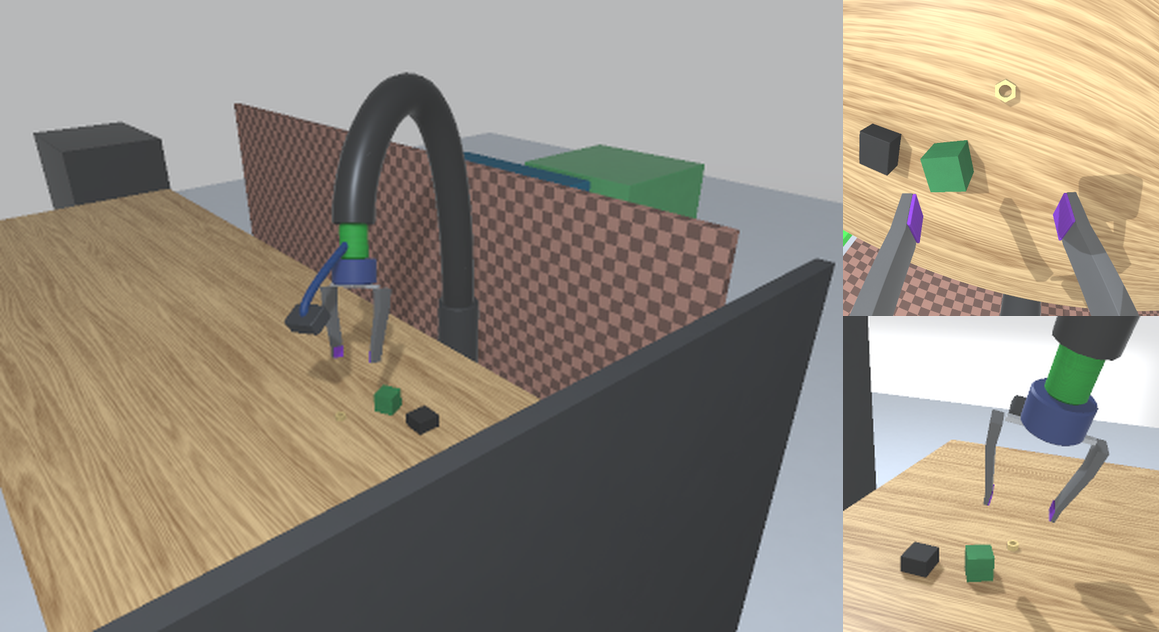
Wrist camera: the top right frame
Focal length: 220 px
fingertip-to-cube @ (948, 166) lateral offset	Left: 3.0 centimeters
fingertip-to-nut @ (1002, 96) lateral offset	Right: 1.4 centimeters
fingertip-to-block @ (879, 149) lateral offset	Left: 10.0 centimeters
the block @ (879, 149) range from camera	19.8 centimeters
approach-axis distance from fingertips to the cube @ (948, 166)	5.7 centimeters
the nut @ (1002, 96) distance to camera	17.2 centimeters
